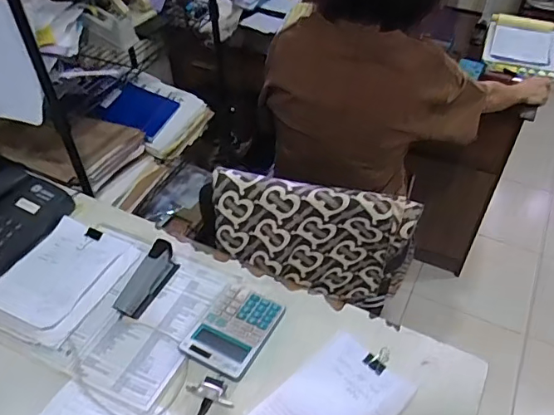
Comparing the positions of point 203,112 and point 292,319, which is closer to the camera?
point 292,319

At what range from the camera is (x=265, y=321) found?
0.755m

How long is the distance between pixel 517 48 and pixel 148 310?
4.236 ft

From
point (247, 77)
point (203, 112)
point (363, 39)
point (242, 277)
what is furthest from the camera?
point (247, 77)

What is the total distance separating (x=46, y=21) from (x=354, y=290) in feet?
2.661

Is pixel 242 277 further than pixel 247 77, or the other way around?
pixel 247 77

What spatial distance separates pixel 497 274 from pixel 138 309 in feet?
4.668

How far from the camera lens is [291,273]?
2.937ft

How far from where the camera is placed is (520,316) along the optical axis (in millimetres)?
1673

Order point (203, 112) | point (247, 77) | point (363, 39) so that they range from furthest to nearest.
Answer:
point (247, 77)
point (203, 112)
point (363, 39)

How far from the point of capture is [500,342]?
5.351 ft

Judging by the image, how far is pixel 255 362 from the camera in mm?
700

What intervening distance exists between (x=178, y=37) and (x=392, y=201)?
1078 mm

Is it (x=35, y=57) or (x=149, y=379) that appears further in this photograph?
(x=35, y=57)

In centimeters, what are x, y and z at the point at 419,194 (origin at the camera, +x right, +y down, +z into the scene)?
(46.4, -4.2, 158.7)

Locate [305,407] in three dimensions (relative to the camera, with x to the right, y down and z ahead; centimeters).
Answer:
(3.9, 27.6, 66.4)

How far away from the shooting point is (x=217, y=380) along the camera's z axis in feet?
2.251

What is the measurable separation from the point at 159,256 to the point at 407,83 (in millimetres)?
554

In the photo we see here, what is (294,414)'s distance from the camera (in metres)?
0.657

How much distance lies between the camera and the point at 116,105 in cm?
136.0

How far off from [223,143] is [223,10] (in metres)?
0.415

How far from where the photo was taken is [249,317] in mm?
760

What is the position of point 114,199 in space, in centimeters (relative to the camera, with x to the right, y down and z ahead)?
(-38.5, -1.8, 117.2)
